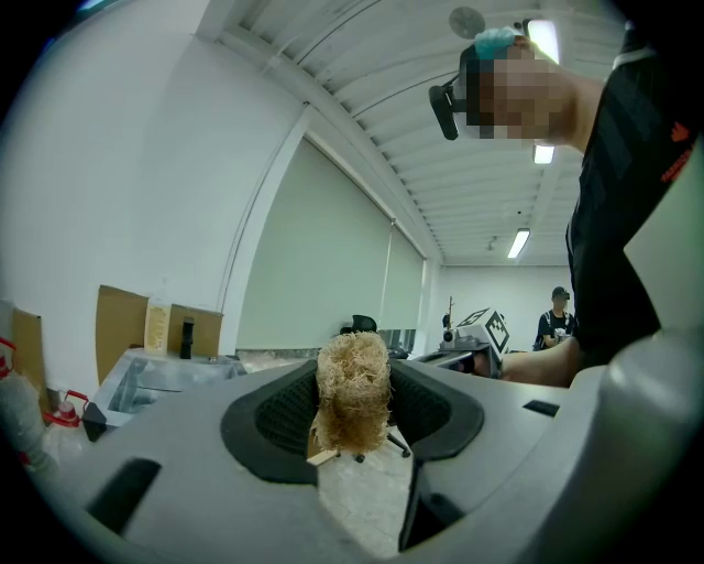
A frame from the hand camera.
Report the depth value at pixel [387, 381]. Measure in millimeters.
95 millimeters
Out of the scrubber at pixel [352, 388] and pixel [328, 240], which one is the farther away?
Pixel [328, 240]
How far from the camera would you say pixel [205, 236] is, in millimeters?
652 millimeters
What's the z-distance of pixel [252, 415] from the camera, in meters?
0.047 meters
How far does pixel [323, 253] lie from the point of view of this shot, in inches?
58.3 inches
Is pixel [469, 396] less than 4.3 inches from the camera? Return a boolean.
True
